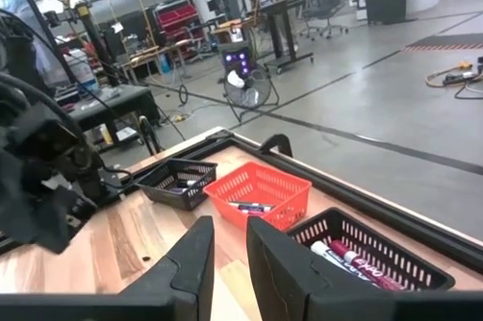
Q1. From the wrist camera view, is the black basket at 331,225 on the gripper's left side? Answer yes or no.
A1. No

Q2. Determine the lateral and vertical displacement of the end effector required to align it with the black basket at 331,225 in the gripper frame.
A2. 0.160m right / 0.148m down.

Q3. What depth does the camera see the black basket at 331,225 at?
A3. About 0.400m.

